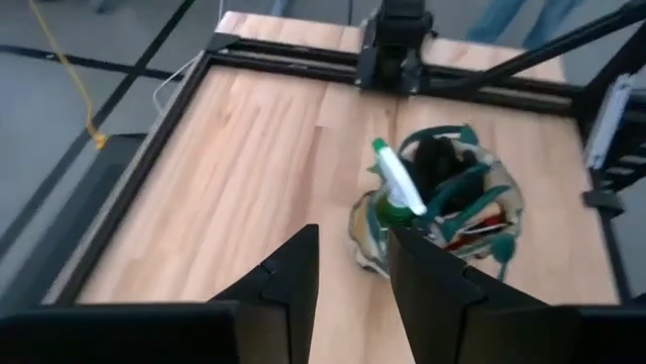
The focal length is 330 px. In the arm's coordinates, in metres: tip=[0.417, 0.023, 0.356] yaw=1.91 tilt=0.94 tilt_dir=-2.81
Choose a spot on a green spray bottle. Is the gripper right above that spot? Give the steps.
Green spray bottle: pixel (397, 189)
Where the gripper would land: (335, 360)
Offset right in the picture ≈ 0.063 m
Offset up in the picture ≈ 0.140 m
Picture right, in the arm's axes = (cos(yaw), sin(yaw)) = (cos(1.91), sin(1.91)) = (-0.333, 0.943)
Picture up, in the arm's axes = (-sin(yaw), cos(yaw)) = (-0.943, -0.333)
Move = offset right × picture right + offset up × picture up = 0.063 × (-0.333, 0.943) + 0.140 × (-0.943, -0.333) = (-0.153, 0.013) m
Target = tip + move = (0.417, 0.023) + (-0.153, 0.013) = (0.264, 0.036) m
Distance to move = √((-0.153)² + 0.013²) = 0.154 m
Lined up (within 0.02 m)? 0.154 ≥ 0.02, so no
